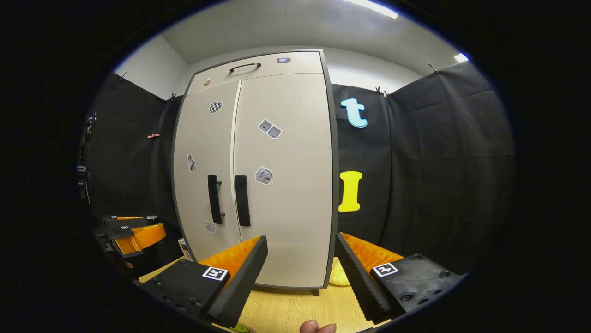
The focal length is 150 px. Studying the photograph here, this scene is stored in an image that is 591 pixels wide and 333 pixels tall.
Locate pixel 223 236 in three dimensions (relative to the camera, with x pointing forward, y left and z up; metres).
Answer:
(0.403, 0.239, -0.247)

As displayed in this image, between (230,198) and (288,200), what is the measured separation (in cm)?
17.7

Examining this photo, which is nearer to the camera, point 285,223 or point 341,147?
point 285,223

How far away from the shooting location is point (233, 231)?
400mm

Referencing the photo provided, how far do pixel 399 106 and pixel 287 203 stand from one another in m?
1.295

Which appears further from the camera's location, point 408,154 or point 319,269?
point 408,154

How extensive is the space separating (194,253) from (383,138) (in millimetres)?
1506

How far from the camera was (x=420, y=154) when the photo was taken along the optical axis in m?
0.751

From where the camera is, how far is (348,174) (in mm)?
1041

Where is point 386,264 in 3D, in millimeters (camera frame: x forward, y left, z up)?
(64, -58, -69)

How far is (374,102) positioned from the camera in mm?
1092

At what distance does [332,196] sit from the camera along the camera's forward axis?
0.374 metres

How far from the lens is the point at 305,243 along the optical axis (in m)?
0.375

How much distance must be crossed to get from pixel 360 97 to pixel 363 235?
1.358 meters

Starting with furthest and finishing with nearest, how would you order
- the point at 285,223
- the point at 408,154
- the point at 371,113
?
the point at 371,113, the point at 408,154, the point at 285,223

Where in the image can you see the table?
(286, 310)

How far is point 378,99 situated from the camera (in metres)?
1.099

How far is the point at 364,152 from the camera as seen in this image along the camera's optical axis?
41.47 inches
